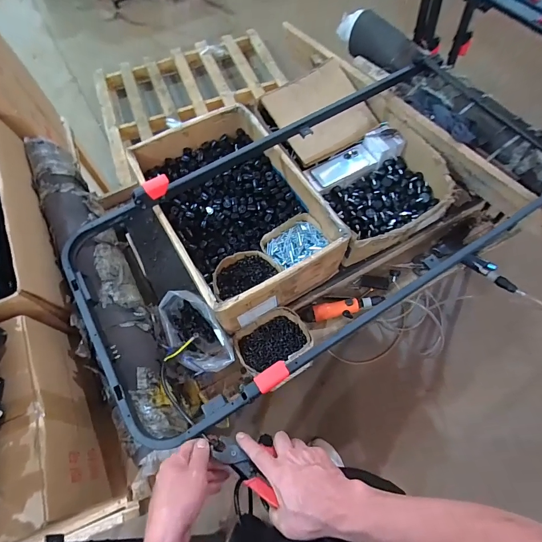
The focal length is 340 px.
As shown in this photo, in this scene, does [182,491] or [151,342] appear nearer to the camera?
[182,491]

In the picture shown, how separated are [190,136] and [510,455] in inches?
56.75

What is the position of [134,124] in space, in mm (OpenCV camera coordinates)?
(-813, -878, 2010)

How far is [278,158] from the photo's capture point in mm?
883

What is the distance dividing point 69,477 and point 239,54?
2.47 metres

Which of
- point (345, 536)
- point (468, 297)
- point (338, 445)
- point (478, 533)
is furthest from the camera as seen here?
point (468, 297)

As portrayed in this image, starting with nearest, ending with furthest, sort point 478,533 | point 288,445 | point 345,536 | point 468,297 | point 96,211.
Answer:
point 478,533 < point 345,536 < point 288,445 < point 96,211 < point 468,297

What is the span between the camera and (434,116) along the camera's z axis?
0.90m

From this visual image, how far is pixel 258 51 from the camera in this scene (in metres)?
2.32

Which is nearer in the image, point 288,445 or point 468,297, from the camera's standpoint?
point 288,445

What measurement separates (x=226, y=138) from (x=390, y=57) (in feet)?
1.87

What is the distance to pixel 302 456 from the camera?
477 mm

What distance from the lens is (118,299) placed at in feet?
2.25

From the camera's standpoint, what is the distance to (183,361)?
74.2 cm

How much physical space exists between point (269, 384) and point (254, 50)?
8.194 feet

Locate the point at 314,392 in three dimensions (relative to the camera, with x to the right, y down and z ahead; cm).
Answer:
(17.9, 50.6, 139.7)

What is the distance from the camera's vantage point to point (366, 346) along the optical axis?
146.9 cm

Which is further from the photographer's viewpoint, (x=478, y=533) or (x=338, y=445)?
(x=338, y=445)

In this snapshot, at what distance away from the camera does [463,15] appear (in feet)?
3.15

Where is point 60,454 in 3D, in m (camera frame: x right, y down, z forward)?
(-0.343, 0.299, 0.548)

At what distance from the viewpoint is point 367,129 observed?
96.4cm

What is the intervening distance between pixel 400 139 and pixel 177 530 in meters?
1.00

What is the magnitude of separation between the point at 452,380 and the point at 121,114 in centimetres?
249.2
